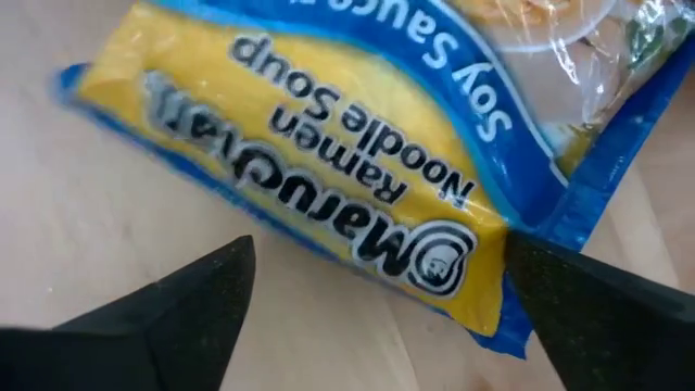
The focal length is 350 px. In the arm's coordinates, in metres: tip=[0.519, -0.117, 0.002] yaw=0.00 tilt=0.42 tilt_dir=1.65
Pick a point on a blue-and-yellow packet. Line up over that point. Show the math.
Blue-and-yellow packet: pixel (326, 185)
Where the gripper would land: (382, 256)
Offset right in the picture ≈ -0.015 m
Offset up in the picture ≈ 0.020 m
Picture right, in the arm's axes = (cos(yaw), sin(yaw)) = (cos(0.00), sin(0.00)) = (1.000, 0.000)
Picture up, in the arm's axes = (-sin(yaw), cos(yaw)) = (0.000, 1.000)
Move = offset right × picture right + offset up × picture up = -0.015 × (1.000, 0.000) + 0.020 × (0.000, 1.000) = (-0.015, 0.020) m
Goal = tip + move = (0.519, -0.117) + (-0.015, 0.020) = (0.504, -0.097) m
Distance to move = √((-0.015)² + 0.020²) = 0.025 m
Lined up already (within 0.02 m)? 0.025 ≥ 0.02, so no
